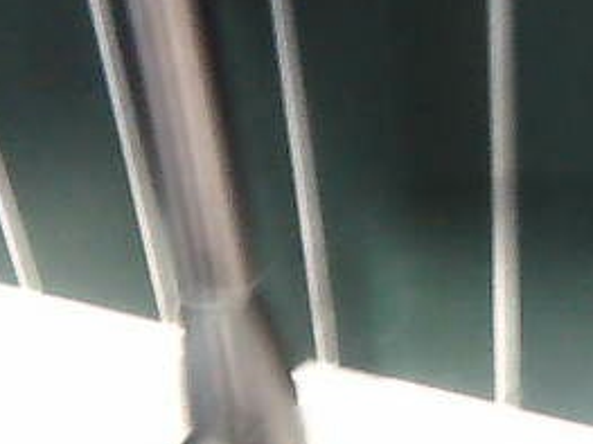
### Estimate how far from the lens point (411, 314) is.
~15.0 inches

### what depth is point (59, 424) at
~19.1 inches

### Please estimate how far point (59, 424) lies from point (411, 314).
~7.5 inches

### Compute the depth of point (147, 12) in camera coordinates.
~10.6 inches

